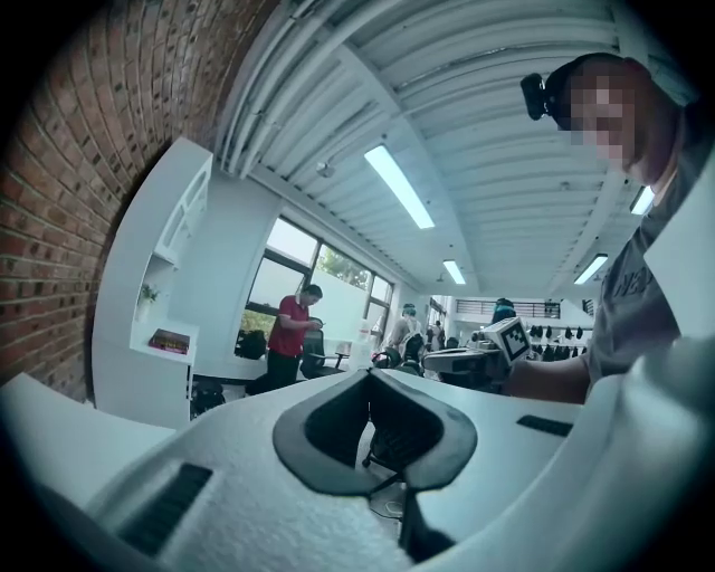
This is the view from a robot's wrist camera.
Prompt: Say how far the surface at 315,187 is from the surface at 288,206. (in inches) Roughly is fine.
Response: 20

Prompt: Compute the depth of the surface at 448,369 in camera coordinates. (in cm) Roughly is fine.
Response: 23

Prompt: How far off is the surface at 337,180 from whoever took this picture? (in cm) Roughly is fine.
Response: 205

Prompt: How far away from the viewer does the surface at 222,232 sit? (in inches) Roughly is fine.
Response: 67

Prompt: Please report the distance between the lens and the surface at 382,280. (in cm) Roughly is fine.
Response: 469

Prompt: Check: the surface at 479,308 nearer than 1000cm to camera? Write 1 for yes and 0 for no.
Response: 1

